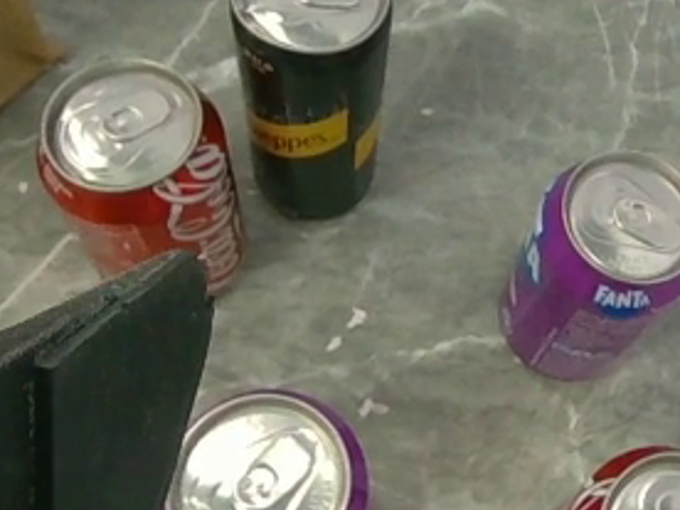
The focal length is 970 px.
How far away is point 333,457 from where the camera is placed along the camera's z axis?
0.313 m

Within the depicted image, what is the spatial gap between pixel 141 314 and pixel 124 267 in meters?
0.270

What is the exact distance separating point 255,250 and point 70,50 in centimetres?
14.4

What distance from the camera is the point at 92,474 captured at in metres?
0.120

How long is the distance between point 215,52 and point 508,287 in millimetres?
200

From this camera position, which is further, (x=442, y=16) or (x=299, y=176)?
(x=442, y=16)

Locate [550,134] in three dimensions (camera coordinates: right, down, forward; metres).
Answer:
(0.108, -0.062, 0.488)

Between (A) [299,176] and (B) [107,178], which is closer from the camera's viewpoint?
(B) [107,178]

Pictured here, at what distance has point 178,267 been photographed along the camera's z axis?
0.476ft

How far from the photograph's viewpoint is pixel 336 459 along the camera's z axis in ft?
1.027

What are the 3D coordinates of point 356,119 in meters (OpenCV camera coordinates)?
(0.007, -0.053, 0.384)

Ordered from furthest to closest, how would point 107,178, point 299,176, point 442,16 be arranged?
1. point 442,16
2. point 299,176
3. point 107,178

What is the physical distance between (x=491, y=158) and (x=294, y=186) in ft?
0.357

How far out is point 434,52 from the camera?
1.664ft

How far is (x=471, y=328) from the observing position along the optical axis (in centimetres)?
44.7

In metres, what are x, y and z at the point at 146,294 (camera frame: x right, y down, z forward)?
(-0.024, 0.005, 0.133)

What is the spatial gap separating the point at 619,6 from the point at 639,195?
8.40 inches

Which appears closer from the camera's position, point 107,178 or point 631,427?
point 107,178

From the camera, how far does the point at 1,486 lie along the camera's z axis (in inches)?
3.98

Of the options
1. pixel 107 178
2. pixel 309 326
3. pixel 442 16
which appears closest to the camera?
pixel 107 178

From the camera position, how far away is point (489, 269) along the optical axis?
1.505ft

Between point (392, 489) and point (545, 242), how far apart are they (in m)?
0.133

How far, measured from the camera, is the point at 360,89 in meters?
0.364
